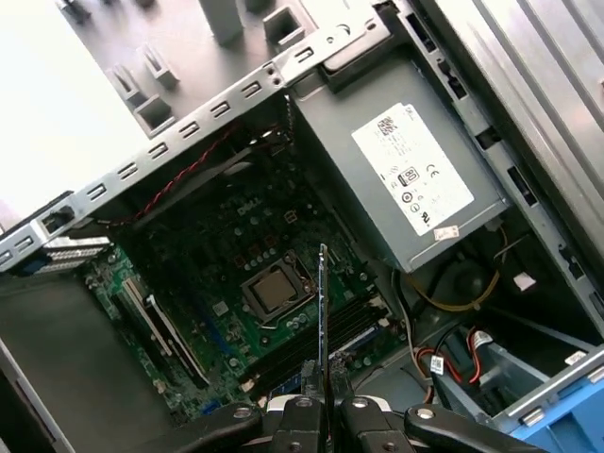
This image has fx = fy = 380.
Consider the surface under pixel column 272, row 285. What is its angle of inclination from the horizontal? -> around 2°
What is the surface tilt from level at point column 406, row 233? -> around 1°
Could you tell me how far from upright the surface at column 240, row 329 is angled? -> around 88°
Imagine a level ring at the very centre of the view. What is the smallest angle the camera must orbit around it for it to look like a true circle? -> around 0°
